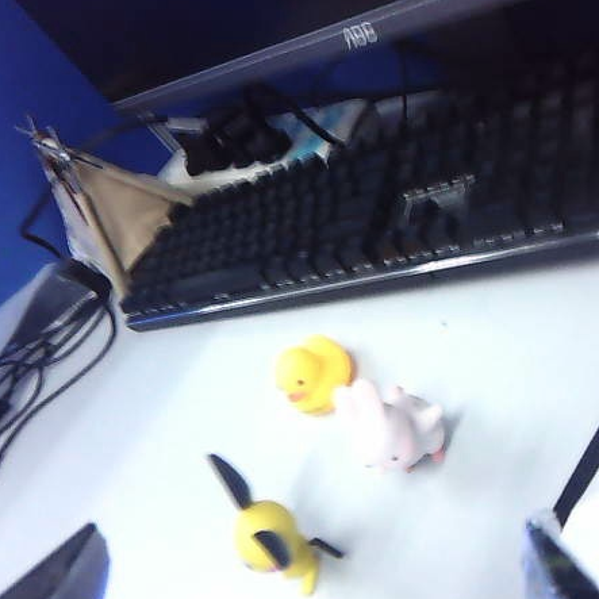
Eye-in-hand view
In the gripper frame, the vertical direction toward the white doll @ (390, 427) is down.
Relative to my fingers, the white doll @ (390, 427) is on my right.
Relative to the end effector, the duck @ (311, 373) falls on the left.
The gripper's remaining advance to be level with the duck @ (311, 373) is 8.3in.
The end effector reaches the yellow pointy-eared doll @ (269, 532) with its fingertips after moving 1.4in to the left, 5.7in down and 4.2in forward.
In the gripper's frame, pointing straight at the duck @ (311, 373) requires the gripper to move down.
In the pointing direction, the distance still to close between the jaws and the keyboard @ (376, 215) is 12.2in.
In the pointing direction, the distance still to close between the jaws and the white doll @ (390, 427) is 5.2in.
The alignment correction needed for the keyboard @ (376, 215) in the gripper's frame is 0.3in to the right and 3.5in down.
